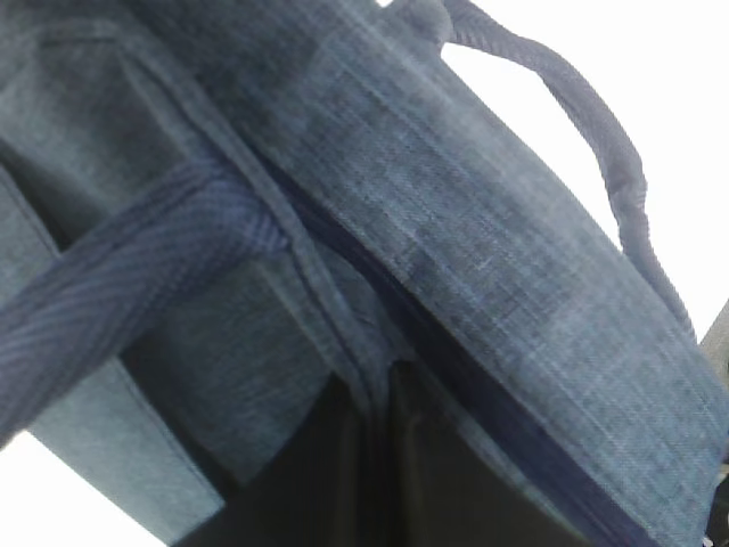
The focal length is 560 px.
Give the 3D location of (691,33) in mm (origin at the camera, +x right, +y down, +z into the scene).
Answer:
(194, -131, 334)

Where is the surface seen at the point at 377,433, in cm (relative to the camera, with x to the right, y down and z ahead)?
(0.2, 3.1, 9.7)

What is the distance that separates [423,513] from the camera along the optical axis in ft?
0.219

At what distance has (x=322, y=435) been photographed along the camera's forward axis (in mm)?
87

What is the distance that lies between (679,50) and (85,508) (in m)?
0.375

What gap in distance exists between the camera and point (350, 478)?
0.253 feet

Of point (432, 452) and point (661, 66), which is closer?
point (432, 452)

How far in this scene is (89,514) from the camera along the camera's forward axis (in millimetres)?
207

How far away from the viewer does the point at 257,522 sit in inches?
2.59

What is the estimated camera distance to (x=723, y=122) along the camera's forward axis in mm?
343

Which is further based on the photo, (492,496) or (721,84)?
(721,84)

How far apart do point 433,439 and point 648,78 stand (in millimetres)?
304

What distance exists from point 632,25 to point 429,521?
327 millimetres

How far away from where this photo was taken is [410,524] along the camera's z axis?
6.6cm

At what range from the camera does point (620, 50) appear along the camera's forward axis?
1.013 ft

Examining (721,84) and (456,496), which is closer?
(456,496)

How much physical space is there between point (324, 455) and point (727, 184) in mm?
354

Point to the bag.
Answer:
(477,262)
